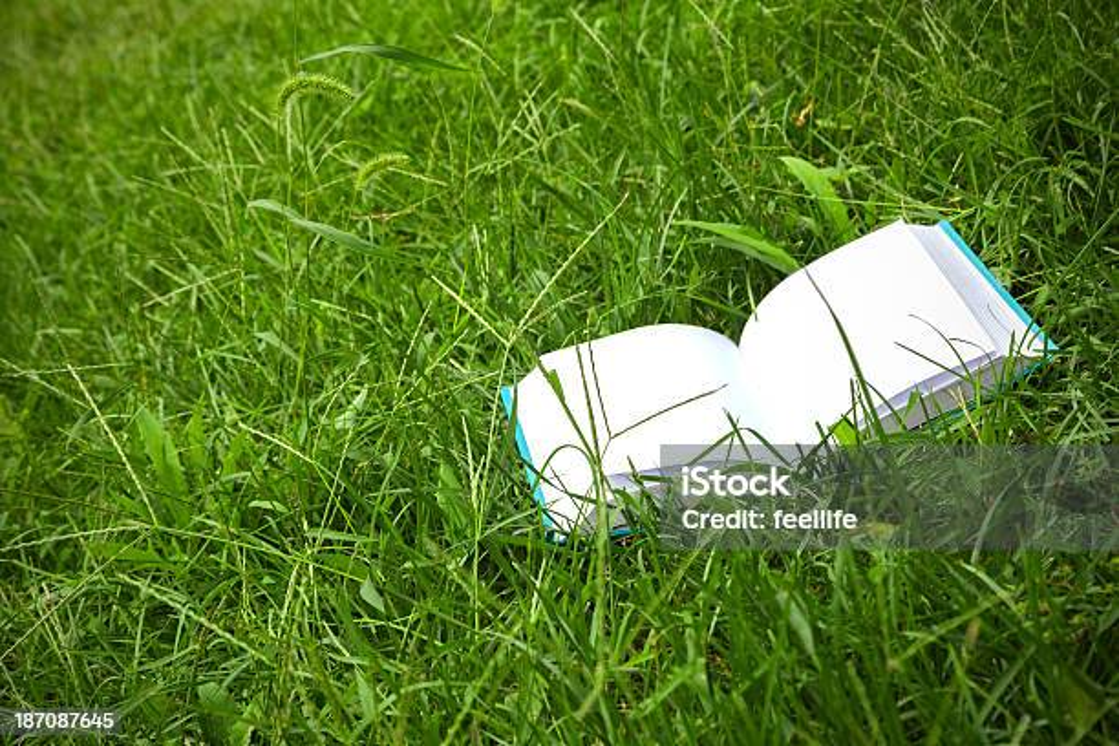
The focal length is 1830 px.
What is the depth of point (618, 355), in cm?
108.4
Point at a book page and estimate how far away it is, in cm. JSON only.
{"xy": [874, 328], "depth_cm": 103.8}
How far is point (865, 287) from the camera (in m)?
1.060
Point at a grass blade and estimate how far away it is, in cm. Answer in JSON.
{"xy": [326, 231], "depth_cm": 113.0}
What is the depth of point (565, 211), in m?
1.267
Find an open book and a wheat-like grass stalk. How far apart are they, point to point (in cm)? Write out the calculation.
Open book: pixel (781, 364), depth: about 104.7 cm
Wheat-like grass stalk: pixel (311, 88), depth: about 108.0 cm
Difference across the image: about 31.8 cm
Depth difference = 108.0 - 104.7 = 3.3 cm
Straight-line distance = sqrt(difference across the image^2 + depth difference^2) = sqrt(31.8^2 + 3.3^2) = 32.0 cm
